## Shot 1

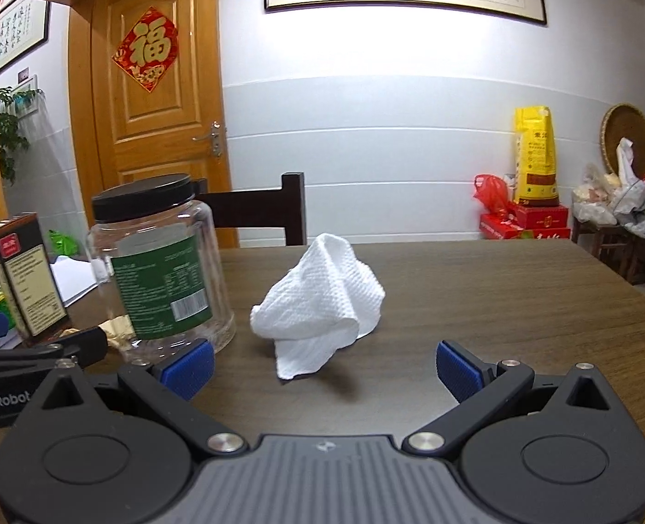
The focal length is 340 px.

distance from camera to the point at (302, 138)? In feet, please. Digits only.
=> 5.7
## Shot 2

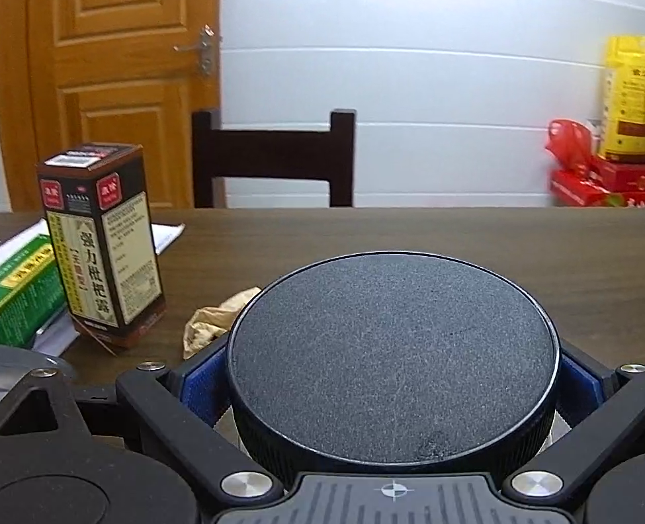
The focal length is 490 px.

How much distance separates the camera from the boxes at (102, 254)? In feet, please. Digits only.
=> 1.1
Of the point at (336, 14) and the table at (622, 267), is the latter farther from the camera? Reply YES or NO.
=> NO
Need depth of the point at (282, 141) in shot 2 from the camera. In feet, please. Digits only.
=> 3.7
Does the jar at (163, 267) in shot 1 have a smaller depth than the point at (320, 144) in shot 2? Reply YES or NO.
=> YES
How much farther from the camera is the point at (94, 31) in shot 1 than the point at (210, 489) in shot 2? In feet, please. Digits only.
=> 4.2
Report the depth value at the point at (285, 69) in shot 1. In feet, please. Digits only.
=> 5.2
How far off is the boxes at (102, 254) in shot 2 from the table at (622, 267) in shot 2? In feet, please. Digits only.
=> 1.7
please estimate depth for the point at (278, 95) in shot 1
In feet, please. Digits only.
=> 5.4
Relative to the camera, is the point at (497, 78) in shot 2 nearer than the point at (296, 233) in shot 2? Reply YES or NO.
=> NO
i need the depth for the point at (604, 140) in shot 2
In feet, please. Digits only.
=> 5.7
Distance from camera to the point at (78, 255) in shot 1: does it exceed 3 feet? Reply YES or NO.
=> YES
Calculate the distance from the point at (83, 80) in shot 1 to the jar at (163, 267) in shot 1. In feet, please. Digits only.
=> 7.0
